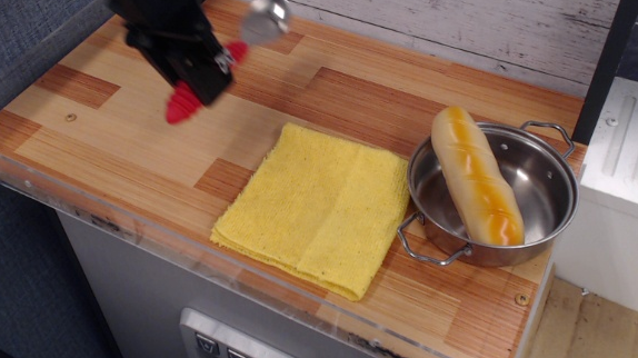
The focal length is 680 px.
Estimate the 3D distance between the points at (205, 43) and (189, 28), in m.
0.012
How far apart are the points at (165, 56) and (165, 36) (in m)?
0.023
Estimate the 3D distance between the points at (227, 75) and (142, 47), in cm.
5.6
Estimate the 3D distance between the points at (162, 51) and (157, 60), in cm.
0.7
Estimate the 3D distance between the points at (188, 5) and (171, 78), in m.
0.069
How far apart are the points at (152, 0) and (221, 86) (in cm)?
7.4
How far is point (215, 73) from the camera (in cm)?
42.9
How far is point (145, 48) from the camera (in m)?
0.428
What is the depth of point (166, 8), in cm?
39.6
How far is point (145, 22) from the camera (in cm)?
39.6
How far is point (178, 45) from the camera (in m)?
0.400
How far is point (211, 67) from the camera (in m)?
0.426
